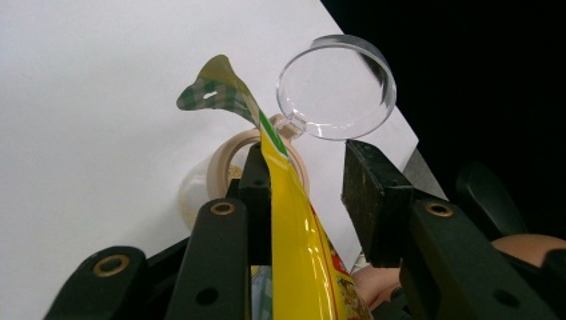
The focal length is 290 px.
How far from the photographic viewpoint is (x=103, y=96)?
25.1cm

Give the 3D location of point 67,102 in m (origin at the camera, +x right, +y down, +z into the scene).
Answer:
(-0.176, -0.048, 0.235)

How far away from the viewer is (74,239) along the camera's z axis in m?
0.21

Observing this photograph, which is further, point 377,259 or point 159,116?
point 159,116

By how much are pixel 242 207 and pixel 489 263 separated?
0.06 m

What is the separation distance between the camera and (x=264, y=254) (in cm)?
8.2

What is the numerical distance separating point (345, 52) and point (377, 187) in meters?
0.12

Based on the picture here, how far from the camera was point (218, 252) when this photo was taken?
0.195 feet

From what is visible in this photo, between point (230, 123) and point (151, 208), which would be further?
point (230, 123)

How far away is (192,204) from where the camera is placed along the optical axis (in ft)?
0.89

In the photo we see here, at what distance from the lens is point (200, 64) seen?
1.028 ft

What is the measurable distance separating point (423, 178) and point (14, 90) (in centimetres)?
165.4

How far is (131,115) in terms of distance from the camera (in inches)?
10.23

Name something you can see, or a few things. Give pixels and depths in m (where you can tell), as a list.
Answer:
- beige jar (223,160): 0.200 m
- raised clear lid (338,86)

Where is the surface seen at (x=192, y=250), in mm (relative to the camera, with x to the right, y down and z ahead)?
(-19, 19, 60)

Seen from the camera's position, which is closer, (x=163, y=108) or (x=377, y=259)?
(x=377, y=259)

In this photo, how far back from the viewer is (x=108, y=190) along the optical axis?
0.23 meters

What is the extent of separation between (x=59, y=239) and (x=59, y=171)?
5.1cm
